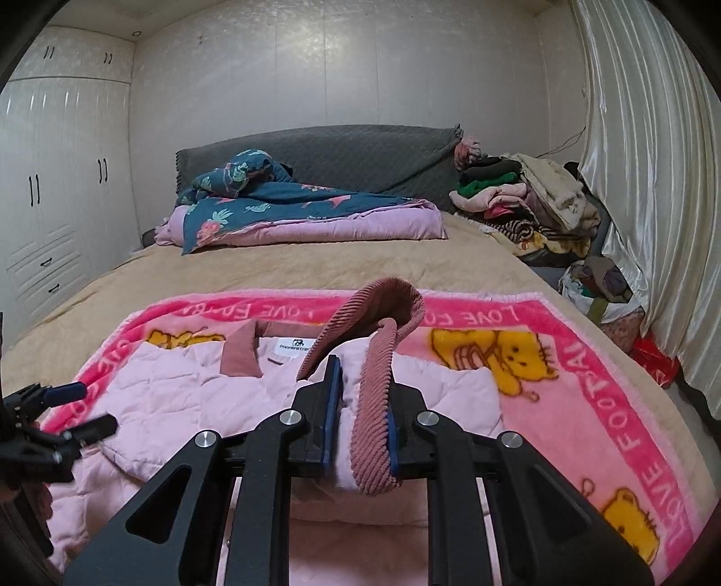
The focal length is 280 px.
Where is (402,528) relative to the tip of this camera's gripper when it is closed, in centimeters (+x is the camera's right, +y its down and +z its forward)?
(3.7, 16.8, 4.9)

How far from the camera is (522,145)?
175.4 cm

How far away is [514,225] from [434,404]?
1368 mm

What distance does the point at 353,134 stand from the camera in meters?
1.693

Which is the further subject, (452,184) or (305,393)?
(452,184)

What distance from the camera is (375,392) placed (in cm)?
9.3

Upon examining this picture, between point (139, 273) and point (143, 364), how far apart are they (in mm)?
938

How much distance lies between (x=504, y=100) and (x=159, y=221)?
322.0cm

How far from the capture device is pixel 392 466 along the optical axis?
6.3 cm

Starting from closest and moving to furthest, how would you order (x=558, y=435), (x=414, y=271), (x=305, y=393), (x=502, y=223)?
(x=305, y=393) → (x=558, y=435) → (x=414, y=271) → (x=502, y=223)

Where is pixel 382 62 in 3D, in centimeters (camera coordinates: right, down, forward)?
(17.4, -177.7, 155.0)

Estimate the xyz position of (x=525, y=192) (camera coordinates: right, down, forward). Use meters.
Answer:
(0.937, -0.586, 1.280)

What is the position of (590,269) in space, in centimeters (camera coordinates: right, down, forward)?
(124.6, -14.5, 110.4)

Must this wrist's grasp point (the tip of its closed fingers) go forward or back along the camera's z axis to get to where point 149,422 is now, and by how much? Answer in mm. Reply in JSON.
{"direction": "forward", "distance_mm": 91}

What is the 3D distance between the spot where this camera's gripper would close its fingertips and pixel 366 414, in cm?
4.4

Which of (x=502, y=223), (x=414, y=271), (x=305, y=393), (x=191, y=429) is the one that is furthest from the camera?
(x=502, y=223)

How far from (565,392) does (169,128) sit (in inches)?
114.55

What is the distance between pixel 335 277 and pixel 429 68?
1.969 metres

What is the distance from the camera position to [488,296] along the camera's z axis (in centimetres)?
61.8

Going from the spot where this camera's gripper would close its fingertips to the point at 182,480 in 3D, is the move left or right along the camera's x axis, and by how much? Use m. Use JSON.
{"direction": "left", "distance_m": 0.045}

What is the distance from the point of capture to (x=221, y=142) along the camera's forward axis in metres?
1.738

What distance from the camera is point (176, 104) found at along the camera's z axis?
158.1cm

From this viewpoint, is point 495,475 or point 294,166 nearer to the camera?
point 495,475

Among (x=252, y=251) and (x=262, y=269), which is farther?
(x=252, y=251)

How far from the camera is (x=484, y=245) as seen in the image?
3.414ft

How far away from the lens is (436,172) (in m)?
1.706

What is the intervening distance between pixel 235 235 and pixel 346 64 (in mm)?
1633
